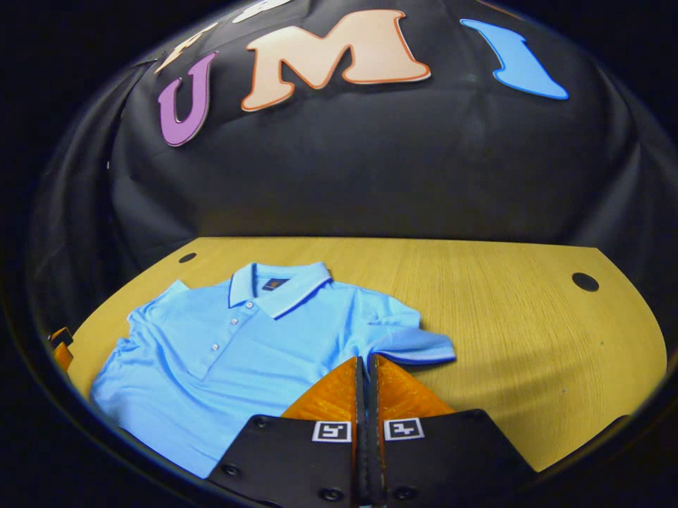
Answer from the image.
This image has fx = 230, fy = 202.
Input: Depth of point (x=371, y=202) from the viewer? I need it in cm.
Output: Around 41.0cm.
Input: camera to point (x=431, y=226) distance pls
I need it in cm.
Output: Point (x=431, y=226) sits about 40.1cm away.
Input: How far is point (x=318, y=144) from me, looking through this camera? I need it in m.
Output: Close to 0.370m.
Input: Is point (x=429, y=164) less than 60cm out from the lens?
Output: Yes
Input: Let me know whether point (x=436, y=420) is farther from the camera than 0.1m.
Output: No
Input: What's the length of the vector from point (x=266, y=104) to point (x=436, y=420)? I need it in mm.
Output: Around 529mm, point to point.
